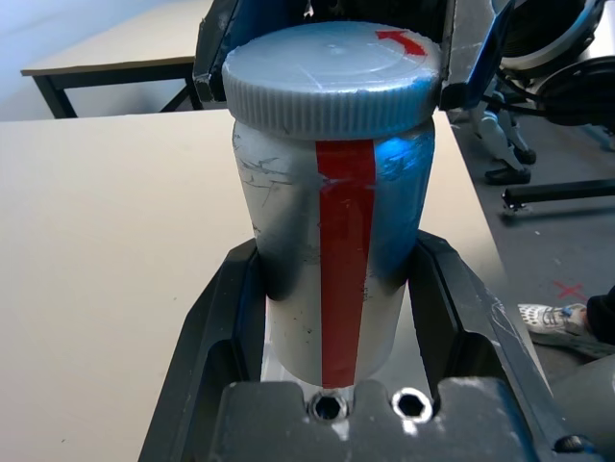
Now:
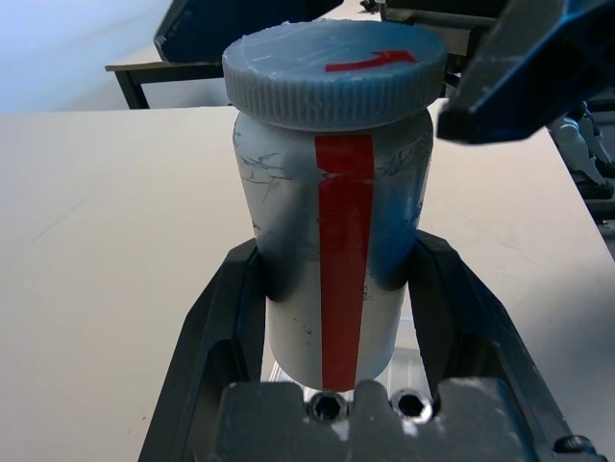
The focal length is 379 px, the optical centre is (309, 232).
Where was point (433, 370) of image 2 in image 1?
on the gripper
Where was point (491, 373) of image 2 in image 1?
on the gripper
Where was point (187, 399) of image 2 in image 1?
on the gripper
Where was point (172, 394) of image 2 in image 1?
on the gripper
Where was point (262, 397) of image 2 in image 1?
on the gripper
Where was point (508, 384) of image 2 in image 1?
on the gripper
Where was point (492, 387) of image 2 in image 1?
on the gripper
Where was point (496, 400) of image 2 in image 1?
on the gripper
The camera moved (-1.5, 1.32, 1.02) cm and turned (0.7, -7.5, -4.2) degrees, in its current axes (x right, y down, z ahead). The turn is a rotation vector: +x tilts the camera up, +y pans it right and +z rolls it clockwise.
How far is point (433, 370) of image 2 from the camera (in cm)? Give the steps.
Same point in image 1: it moves with the camera, so can't triangulate
Depth ≈ 8.8 cm
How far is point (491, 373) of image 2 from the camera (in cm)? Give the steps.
Same point in image 1: it moves with the camera, so can't triangulate
Depth ≈ 7.0 cm
